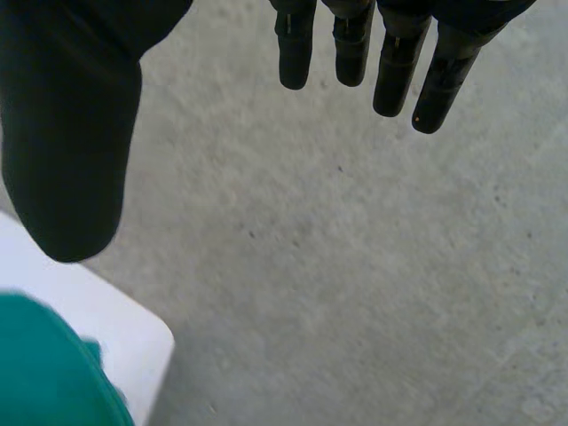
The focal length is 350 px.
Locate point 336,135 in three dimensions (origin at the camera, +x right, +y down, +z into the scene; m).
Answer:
(0.089, -0.120, 0.560)

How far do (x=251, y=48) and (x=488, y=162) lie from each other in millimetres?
434

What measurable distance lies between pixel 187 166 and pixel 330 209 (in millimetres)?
241

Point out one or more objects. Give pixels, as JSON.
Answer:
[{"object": "green cloth", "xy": [44, 374]}]

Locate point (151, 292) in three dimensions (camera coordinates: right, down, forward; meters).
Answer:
(-0.217, 0.138, 0.583)

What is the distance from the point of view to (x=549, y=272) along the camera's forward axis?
2.113 feet

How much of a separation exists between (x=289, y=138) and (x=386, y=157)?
16.3cm

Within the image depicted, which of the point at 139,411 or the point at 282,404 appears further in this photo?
the point at 282,404

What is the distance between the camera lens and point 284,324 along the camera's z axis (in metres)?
0.62

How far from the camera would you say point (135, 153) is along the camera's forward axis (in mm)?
537

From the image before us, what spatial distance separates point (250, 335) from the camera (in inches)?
24.19

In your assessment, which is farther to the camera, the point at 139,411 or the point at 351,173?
the point at 351,173

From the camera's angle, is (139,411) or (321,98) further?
(321,98)

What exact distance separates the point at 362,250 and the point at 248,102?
1.016 feet

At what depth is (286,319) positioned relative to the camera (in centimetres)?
61.5

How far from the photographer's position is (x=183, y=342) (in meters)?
0.60

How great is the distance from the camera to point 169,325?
1.954 ft

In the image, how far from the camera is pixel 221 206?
1.855ft
